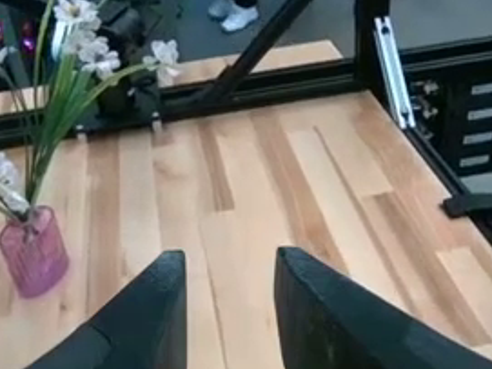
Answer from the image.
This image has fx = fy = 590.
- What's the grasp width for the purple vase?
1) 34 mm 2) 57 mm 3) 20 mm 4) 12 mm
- 2
